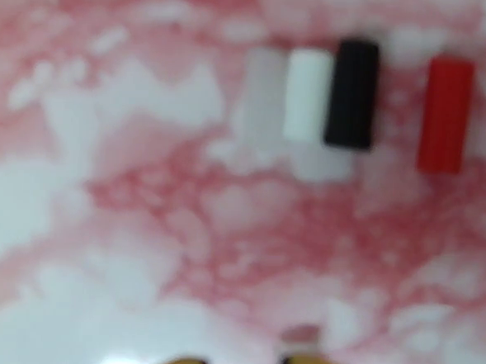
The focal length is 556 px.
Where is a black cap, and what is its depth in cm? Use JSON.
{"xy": [352, 92], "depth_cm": 18.2}
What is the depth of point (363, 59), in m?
0.183
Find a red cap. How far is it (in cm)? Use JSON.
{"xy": [445, 115], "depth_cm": 17.2}
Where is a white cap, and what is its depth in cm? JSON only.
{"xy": [307, 96], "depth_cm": 18.8}
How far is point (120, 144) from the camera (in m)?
0.221
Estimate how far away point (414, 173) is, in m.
0.185
